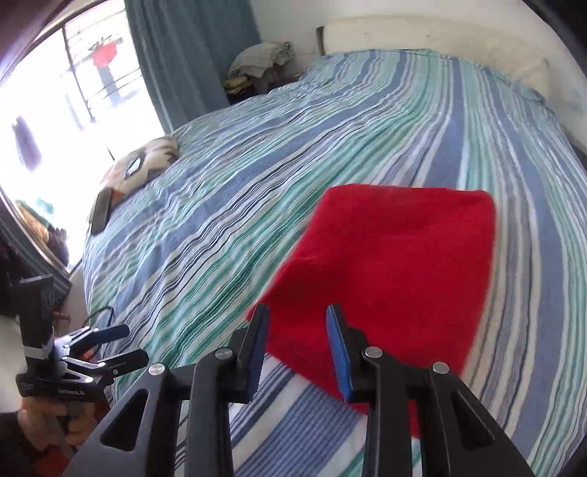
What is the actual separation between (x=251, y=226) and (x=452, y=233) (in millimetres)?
246

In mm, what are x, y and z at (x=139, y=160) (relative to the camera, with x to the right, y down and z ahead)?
(-570, -337, 627)

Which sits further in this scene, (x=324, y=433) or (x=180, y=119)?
(x=180, y=119)

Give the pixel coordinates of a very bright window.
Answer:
(84,80)

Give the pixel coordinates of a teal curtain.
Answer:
[183, 58]

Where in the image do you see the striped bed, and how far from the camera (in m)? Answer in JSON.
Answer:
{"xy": [293, 146], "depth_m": 0.453}

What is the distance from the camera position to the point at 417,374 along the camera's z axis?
6.4 cm

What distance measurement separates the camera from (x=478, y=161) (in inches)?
11.46

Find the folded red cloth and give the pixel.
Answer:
(385, 271)

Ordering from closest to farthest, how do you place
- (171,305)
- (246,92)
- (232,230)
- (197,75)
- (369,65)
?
(171,305), (232,230), (369,65), (197,75), (246,92)

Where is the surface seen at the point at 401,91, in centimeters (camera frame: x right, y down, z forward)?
(46.6, -71.1, 73.1)

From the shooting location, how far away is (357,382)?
0.063m

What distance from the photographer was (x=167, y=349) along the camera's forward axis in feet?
0.678

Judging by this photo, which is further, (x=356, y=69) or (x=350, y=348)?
(x=356, y=69)

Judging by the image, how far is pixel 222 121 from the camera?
82.0 centimetres

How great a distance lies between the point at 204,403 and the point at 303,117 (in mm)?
723

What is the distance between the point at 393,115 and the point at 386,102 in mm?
170

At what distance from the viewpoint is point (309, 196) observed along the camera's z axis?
0.320 metres

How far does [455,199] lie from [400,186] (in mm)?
95

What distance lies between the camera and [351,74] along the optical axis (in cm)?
98.4

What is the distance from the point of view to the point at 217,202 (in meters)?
0.368
